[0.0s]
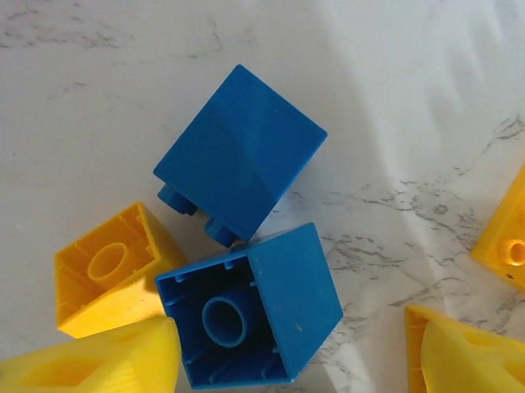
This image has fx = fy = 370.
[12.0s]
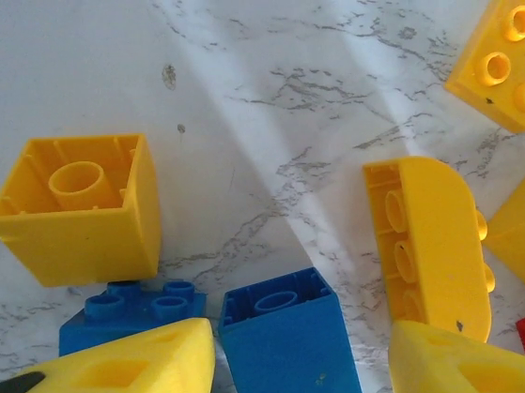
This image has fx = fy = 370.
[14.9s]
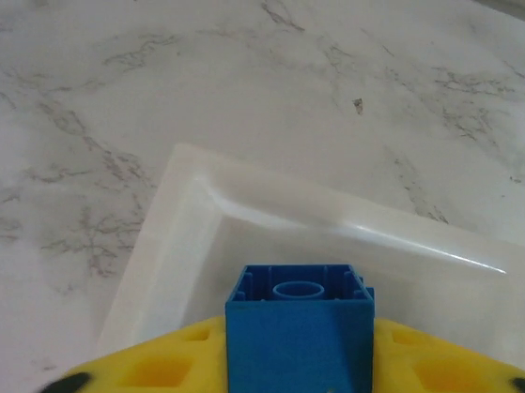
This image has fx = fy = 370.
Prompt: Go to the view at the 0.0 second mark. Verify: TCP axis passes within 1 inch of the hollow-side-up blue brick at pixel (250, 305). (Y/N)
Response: Y.

